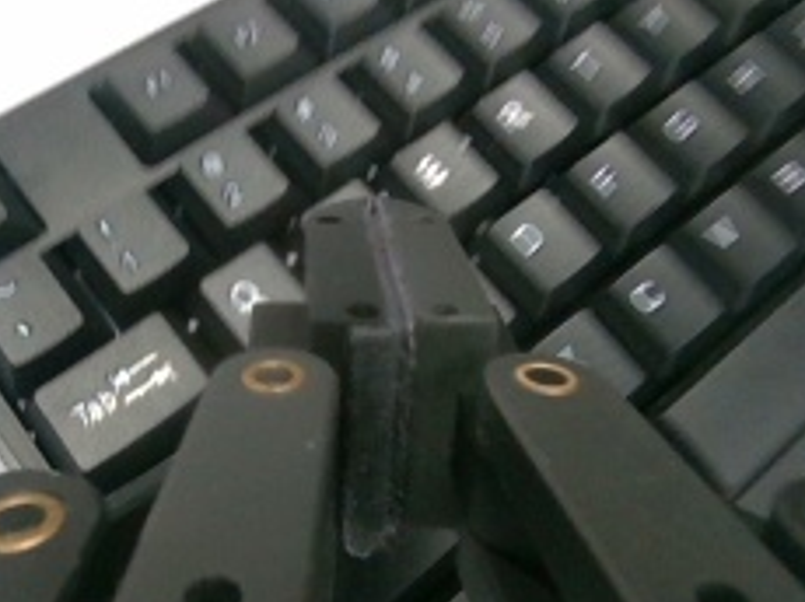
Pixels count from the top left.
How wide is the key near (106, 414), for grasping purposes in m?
0.024 m
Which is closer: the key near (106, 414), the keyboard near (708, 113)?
The key
